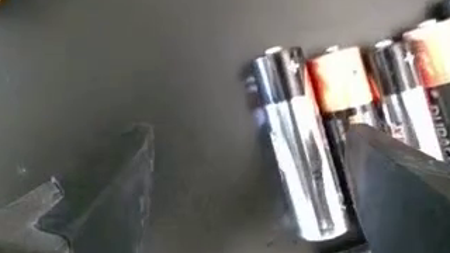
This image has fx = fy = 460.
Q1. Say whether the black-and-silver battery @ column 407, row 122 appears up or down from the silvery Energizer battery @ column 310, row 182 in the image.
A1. Up

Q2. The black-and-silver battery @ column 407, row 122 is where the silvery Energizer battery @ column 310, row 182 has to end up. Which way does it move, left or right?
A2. Right

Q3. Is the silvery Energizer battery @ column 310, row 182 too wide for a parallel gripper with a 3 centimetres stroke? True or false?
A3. False

